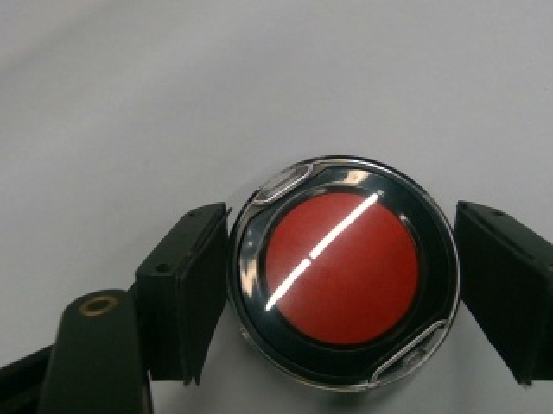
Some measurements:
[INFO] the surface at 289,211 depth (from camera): 3.3 in
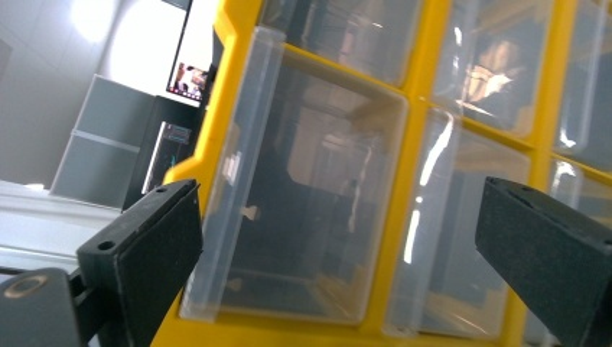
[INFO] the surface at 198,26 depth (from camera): 60.8 in
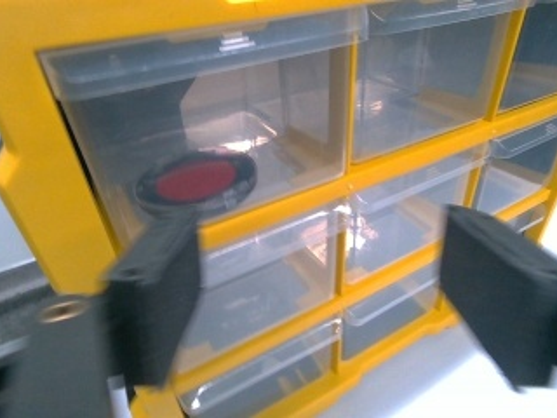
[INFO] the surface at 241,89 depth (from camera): 5.9 in
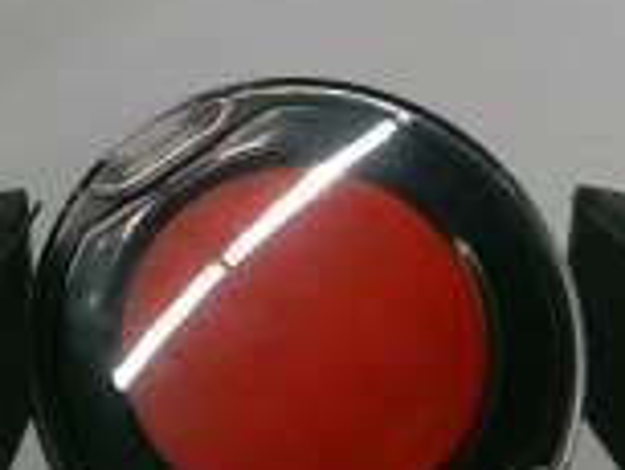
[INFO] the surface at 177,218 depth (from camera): 3.2 in
